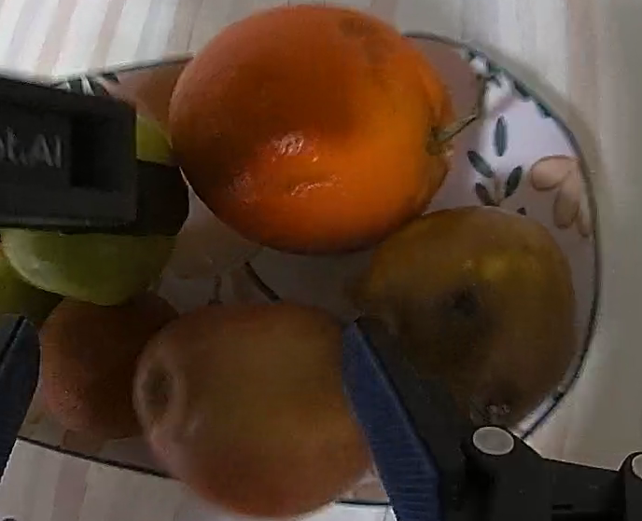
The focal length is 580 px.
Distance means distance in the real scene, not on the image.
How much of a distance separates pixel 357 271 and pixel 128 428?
9.4 centimetres

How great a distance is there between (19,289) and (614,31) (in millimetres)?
249

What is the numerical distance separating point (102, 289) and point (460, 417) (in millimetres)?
103

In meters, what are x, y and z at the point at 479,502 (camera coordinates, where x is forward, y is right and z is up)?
(0.076, 0.024, -0.035)

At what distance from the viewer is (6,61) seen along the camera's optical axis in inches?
10.91

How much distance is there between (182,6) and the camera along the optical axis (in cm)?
25.3

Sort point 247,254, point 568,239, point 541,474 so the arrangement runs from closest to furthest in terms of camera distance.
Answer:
point 541,474
point 568,239
point 247,254

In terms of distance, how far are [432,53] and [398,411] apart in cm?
13.9

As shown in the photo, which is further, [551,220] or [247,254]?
[247,254]

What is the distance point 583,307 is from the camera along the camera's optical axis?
0.164 metres

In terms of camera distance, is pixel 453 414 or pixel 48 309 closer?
pixel 453 414

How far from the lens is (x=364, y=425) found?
4.35 inches

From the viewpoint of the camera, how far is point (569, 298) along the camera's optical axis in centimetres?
13.7

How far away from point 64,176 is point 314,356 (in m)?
0.082

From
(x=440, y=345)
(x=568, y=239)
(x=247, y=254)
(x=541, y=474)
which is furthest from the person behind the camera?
(x=247, y=254)

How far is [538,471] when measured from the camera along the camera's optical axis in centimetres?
7.8

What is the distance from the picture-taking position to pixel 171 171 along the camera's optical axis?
15.7 cm

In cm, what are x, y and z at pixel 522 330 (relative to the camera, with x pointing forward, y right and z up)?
(12.7, 4.6, -1.7)

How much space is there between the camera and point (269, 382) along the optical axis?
13.5 cm

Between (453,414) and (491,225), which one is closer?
(453,414)

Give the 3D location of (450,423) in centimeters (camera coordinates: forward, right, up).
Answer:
(9.0, 2.2, -2.7)

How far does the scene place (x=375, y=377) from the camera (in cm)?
10.4

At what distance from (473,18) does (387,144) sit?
0.363ft
